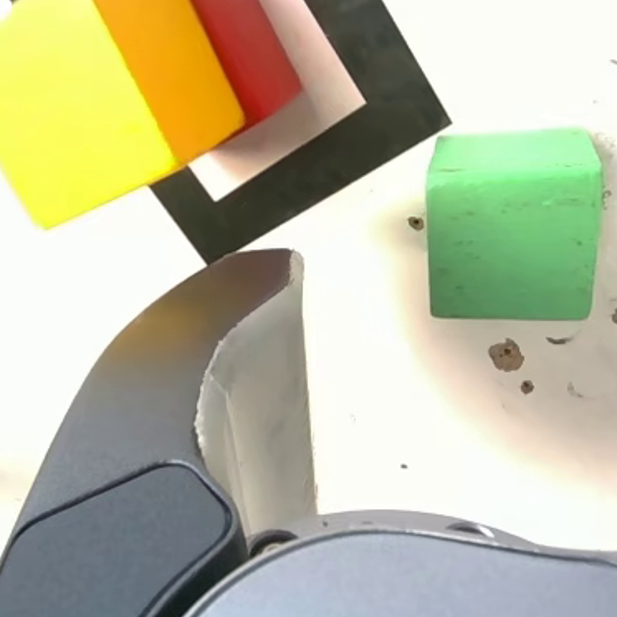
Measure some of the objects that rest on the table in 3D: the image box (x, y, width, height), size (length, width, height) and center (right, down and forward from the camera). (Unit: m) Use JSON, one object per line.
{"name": "green cube", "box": [427, 129, 177, 192], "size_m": [0.040, 0.040, 0.040], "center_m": [0.055, -0.025, 0.177]}

